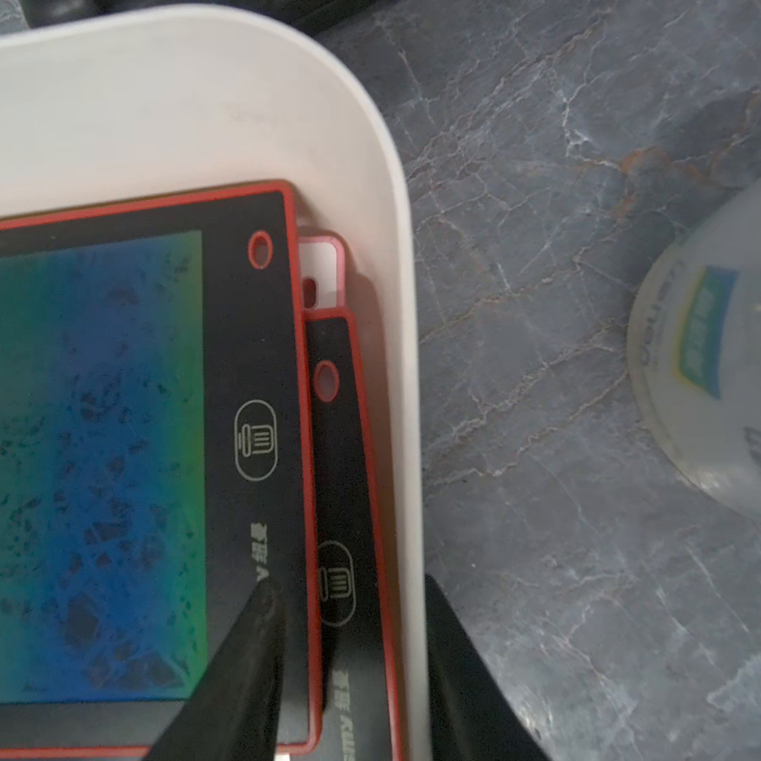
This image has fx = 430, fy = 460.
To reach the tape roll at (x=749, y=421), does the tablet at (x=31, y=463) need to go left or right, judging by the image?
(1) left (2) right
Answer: (2)
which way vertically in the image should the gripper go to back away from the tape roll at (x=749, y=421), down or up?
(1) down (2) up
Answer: (1)
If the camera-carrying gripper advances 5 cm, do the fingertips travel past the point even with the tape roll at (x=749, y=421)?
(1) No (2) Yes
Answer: (2)
